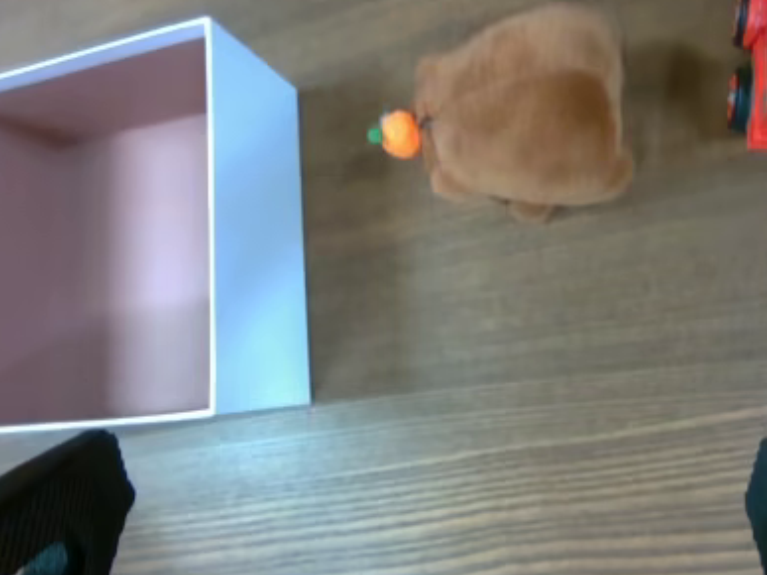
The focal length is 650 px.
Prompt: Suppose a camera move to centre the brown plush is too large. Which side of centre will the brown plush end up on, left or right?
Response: Left.

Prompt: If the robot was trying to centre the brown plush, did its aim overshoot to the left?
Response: Yes.

